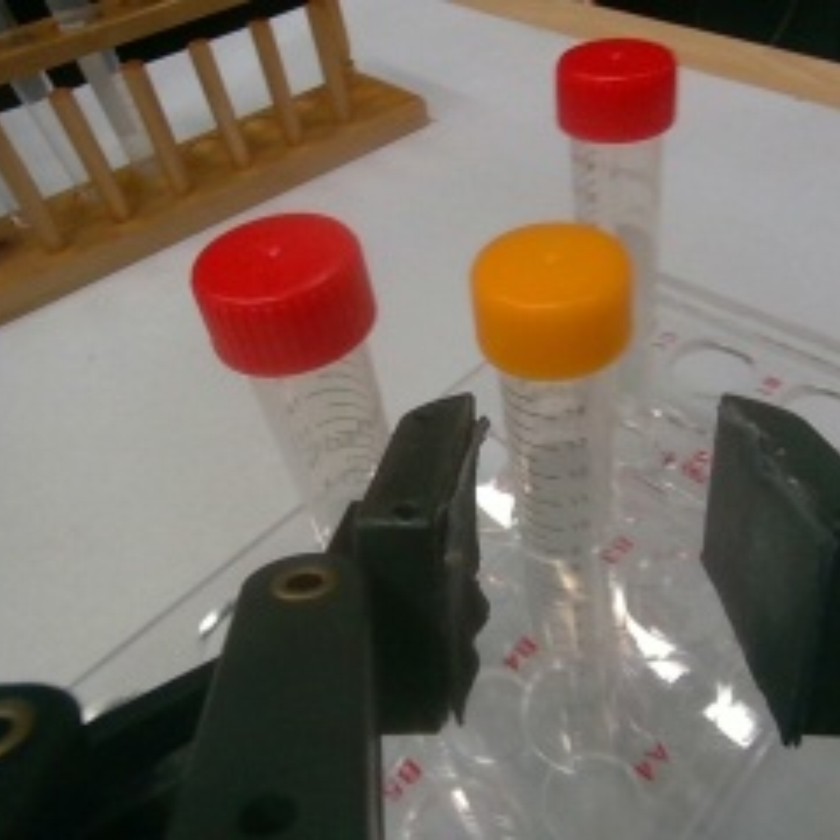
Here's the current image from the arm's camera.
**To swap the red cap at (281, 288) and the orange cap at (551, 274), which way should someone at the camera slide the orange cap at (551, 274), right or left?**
left

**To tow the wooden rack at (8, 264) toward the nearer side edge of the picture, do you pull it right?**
no

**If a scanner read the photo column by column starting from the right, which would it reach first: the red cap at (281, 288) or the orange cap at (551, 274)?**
the orange cap

